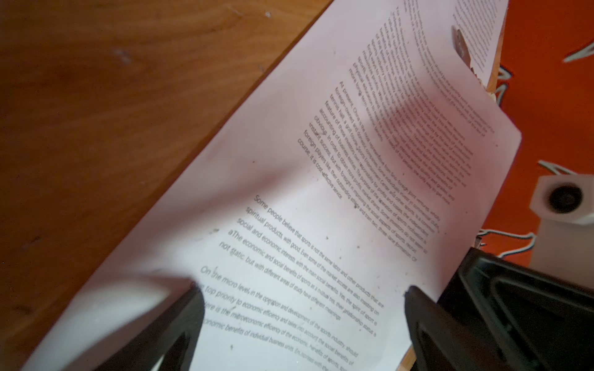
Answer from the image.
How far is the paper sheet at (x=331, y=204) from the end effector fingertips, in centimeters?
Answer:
~5.4 cm
